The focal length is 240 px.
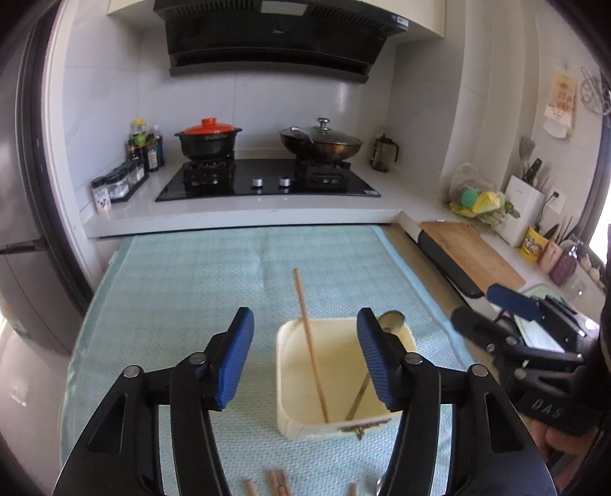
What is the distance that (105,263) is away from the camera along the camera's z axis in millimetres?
589

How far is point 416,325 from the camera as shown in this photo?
42.1cm

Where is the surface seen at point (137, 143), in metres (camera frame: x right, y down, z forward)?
(-0.698, -0.458, 0.732)

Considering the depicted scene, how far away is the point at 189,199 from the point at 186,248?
0.603 feet

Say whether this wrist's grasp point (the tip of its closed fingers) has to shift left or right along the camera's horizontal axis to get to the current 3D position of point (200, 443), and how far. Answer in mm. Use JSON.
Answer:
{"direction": "left", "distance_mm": 28}

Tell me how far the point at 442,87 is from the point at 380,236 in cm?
68.1

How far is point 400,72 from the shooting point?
84.5 cm

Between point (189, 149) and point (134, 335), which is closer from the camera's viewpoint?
point (134, 335)

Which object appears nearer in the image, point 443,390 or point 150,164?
point 443,390

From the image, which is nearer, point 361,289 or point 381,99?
point 361,289

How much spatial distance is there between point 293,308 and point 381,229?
411mm

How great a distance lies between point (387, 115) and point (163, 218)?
1143mm

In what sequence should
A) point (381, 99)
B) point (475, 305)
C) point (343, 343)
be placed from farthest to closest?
1. point (381, 99)
2. point (475, 305)
3. point (343, 343)

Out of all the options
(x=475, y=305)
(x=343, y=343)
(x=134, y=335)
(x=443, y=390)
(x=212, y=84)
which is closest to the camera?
(x=443, y=390)

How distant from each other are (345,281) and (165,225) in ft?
1.622

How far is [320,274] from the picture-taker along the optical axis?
0.521 metres

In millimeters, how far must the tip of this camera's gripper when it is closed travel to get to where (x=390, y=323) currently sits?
178

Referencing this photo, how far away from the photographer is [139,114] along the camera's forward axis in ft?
2.491

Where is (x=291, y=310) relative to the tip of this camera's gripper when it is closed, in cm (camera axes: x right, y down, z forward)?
(-2.2, 7.3, 30.3)

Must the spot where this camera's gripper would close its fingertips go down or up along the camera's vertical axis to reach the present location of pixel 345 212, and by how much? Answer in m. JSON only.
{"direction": "up", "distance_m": 0.153}

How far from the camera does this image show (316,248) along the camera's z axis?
1.949 ft

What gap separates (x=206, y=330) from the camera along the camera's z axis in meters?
0.370

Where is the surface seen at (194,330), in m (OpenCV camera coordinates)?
(-0.192, 0.137, 0.366)

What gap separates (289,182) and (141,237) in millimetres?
489

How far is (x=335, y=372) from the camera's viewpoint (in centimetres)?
32.1

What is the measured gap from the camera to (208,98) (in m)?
0.834

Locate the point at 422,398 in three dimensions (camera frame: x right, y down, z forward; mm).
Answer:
(40, 49, 61)
